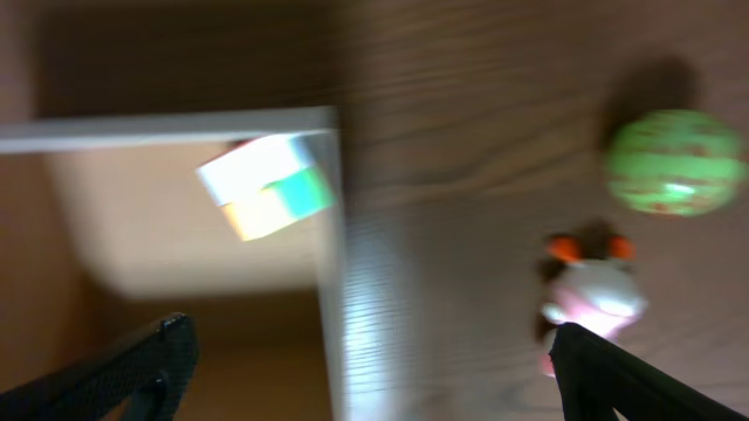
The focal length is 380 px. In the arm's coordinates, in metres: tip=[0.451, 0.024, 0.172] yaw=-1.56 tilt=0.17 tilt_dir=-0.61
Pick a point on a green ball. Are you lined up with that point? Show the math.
Green ball: pixel (674, 161)
Where the gripper would land: (347, 185)
Offset right in the image ≈ 0.185 m
Offset up in the image ≈ 0.026 m
Image right, in the arm's axes = (cos(yaw), sin(yaw)) = (cos(-1.56), sin(-1.56)) = (0.011, -1.000)
Image up, in the arm's axes = (-sin(yaw), cos(yaw)) = (1.000, 0.011)
Move = offset right × image right + offset up × image up = 0.185 × (0.011, -1.000) + 0.026 × (1.000, 0.011) = (0.028, -0.185) m
Goal = tip + move = (0.451, 0.024) + (0.028, -0.185) = (0.479, -0.161) m
Distance to move = √(0.028² + (-0.185)²) = 0.187 m
Lined up (within 0.02 m)? 0.187 ≥ 0.02, so no
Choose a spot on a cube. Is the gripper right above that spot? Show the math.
Cube: pixel (267, 186)
Where the gripper would land: (347, 185)
Offset right in the image ≈ -0.045 m
Offset up in the image ≈ 0.012 m
Image right, in the arm's axes = (cos(yaw), sin(yaw)) = (cos(-1.56), sin(-1.56)) = (0.011, -1.000)
Image up, in the arm's axes = (-sin(yaw), cos(yaw)) = (1.000, 0.011)
Move = offset right × image right + offset up × image up = -0.045 × (0.011, -1.000) + 0.012 × (1.000, 0.011) = (0.012, 0.045) m
Goal = tip + move = (0.451, 0.024) + (0.012, 0.045) = (0.463, 0.069) m
Distance to move = √(0.012² + 0.045²) = 0.047 m
Lined up (within 0.02 m)? 0.047 ≥ 0.02, so no
